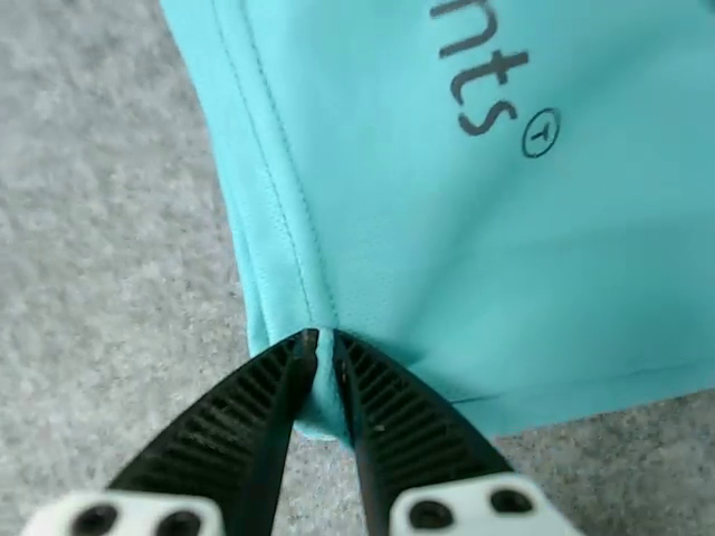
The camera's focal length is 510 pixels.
Estimate how far from the lens the surface at [47, 519] is.

Approx. 2.8 inches.

How much distance lies between the surface at [47, 519] and the surface at [246, 74], point to point?

Approx. 3.9 inches.

Where along the depth axis is the surface at [246, 74], counting from the camera?

Approx. 4.9 inches.

camera to the surface at [398, 69] distance pls

Approx. 4.9 inches.

how far between the surface at [712, 211] and the surface at [396, 112]

Approx. 3.3 inches.

The surface at [396, 112] is how far from the camera?

Approx. 5.0 inches.

Need depth of the surface at [473, 206] from the camera.

Approx. 5.2 inches.

What's the straight distance from the surface at [30, 84] over to the surface at [398, 69]?

Approx. 3.9 inches.

